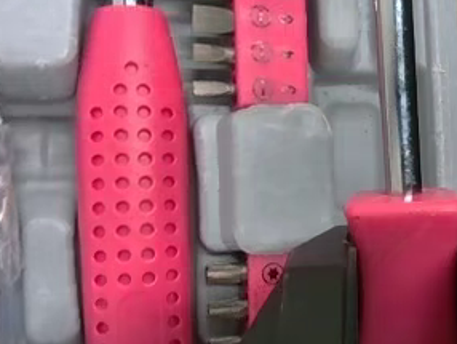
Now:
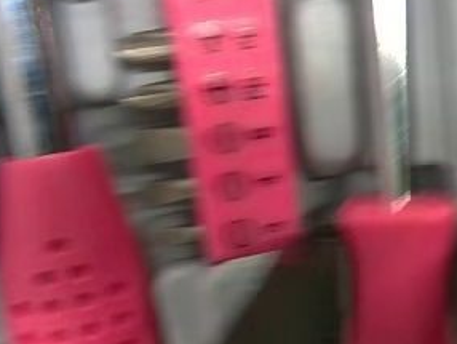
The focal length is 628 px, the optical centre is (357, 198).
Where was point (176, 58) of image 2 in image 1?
out of view
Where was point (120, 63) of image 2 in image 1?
out of view
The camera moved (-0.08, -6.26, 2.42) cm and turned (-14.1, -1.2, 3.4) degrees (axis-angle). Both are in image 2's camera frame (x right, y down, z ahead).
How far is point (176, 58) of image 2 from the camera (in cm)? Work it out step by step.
Match in image 1: out of view, so can't triangulate
Estimated depth ≈ 9.8 cm
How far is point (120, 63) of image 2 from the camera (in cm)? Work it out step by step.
Match in image 1: out of view, so can't triangulate
Estimated depth ≈ 9.9 cm
